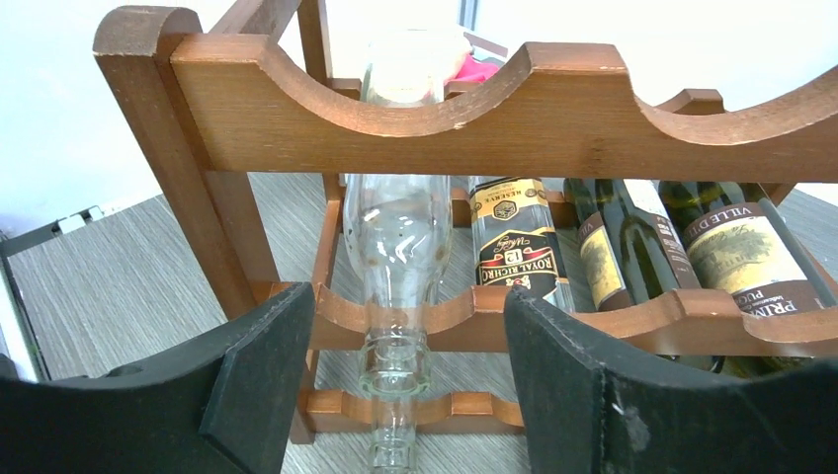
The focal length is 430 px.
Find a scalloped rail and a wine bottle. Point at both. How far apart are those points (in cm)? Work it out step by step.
Scalloped rail: pixel (553, 116), depth: about 11.7 cm
Wine bottle: pixel (513, 231), depth: about 32.2 cm
Difference across the image: about 4.5 cm
Depth difference = 32.2 - 11.7 = 20.5 cm
Total distance = sqrt(difference across the image^2 + depth difference^2) = sqrt(4.5^2 + 20.5^2) = 21.0 cm
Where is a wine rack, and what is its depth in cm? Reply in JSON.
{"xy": [231, 114], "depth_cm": 11.6}
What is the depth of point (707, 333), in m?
0.199
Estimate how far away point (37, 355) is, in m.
0.332
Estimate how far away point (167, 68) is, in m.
0.105
